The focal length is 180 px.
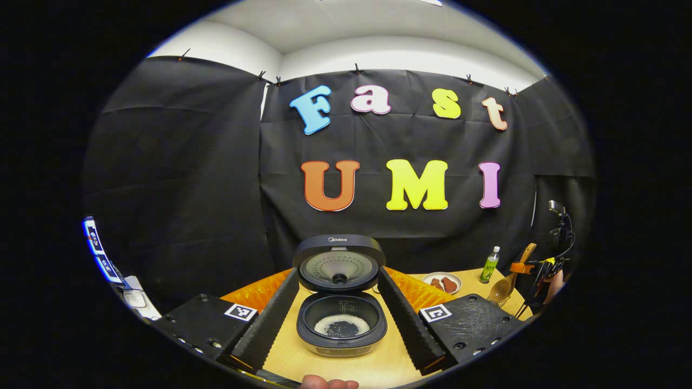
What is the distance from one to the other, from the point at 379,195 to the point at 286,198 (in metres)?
0.511

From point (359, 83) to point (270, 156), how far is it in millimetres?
737

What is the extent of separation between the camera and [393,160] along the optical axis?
2.766ft

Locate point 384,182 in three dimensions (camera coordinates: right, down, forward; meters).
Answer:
(0.202, -0.081, 0.860)

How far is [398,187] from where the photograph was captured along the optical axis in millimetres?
848

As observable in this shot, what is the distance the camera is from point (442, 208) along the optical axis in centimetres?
81.4

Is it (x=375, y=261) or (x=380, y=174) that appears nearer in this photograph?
(x=375, y=261)

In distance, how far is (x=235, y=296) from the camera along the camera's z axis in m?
0.077

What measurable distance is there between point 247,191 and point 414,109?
3.471 feet

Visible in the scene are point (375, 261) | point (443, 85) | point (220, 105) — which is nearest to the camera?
point (375, 261)

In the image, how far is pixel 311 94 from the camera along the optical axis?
0.880m

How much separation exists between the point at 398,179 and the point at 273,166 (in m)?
0.694

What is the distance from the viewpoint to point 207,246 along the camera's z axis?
0.605 meters

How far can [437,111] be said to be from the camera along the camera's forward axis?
2.478 ft

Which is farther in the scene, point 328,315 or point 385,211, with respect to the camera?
point 385,211

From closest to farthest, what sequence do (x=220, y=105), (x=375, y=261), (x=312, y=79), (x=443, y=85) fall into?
(x=375, y=261)
(x=220, y=105)
(x=443, y=85)
(x=312, y=79)

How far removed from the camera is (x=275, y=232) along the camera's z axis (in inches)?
38.03

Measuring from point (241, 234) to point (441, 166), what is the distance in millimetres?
1147

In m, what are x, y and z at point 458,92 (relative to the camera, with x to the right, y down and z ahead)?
(0.708, -0.743, 0.698)

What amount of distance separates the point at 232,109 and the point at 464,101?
136.5cm

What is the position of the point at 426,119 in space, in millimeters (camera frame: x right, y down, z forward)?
(445, -478, 776)

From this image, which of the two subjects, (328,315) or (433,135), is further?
(433,135)

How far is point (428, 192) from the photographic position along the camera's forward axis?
0.820 metres
